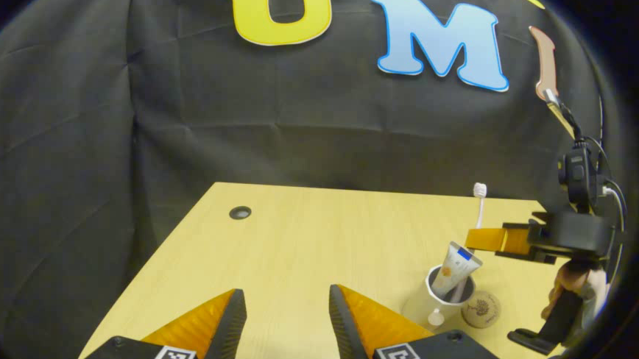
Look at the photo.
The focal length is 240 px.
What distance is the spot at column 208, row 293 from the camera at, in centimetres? 36.0 cm
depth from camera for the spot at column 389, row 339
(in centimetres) 7.5 cm
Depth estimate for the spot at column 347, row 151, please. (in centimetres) 72.0 cm
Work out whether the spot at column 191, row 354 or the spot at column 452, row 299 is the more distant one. The spot at column 452, row 299
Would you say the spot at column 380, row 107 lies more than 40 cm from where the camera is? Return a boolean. True
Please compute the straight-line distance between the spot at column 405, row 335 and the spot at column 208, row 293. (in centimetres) 41.4 cm
